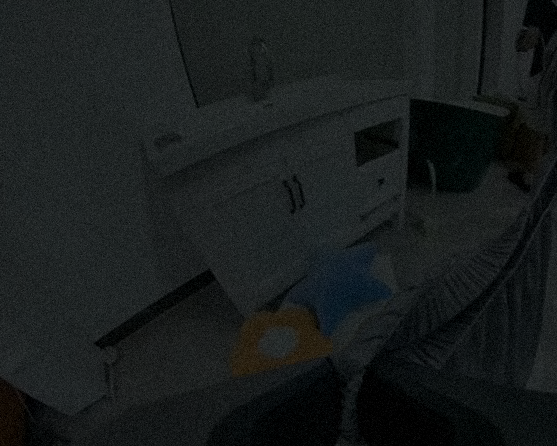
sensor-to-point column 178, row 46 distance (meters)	0.85
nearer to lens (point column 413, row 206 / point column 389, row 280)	point column 389, row 280
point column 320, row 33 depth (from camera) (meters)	1.15
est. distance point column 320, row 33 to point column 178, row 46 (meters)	0.78
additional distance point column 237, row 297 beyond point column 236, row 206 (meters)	0.14
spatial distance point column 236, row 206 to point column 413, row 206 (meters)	1.20
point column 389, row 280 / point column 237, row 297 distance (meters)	0.55
